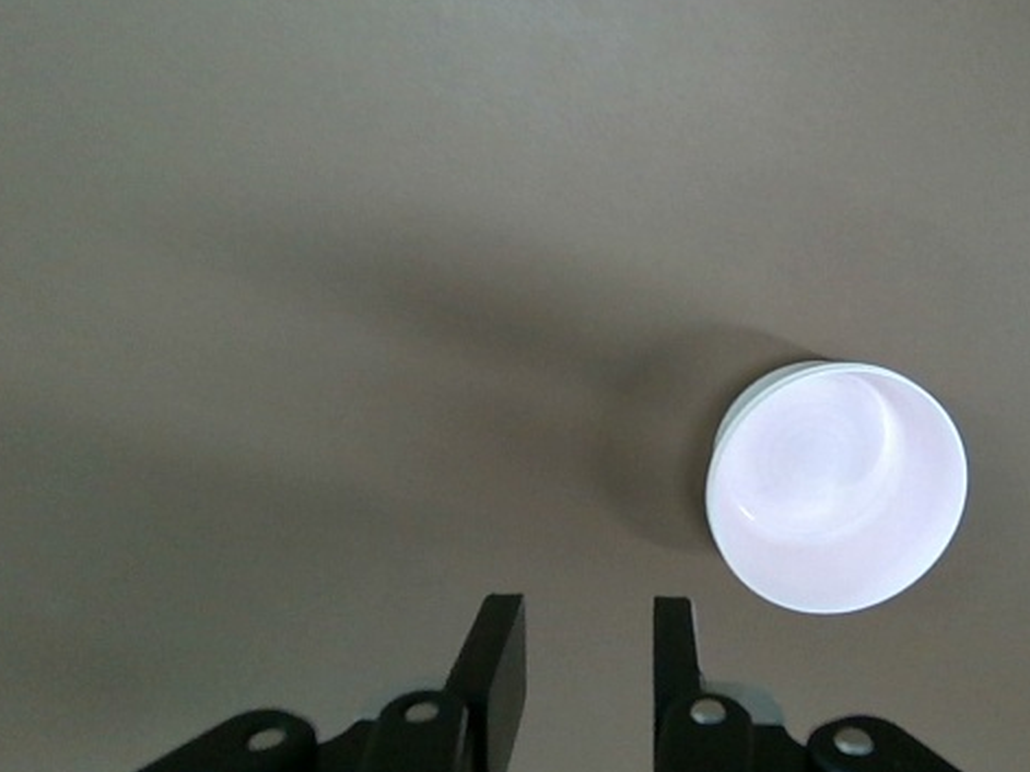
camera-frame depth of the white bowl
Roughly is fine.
approx. 42 centimeters
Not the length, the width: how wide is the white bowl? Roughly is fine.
approx. 12 centimeters
